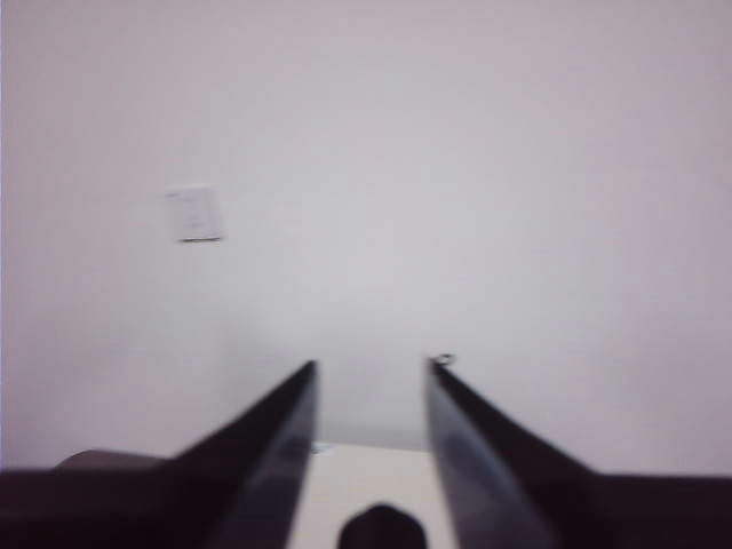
[INFO] camera range to point <22, 411>: 116.1 cm.
[INFO] point <187, 389> distance from lens: 101.6 cm.
[INFO] measured depth of point <378, 187>: 79.5 cm.
[INFO] sensor-to-point <255, 340> distance: 93.8 cm.
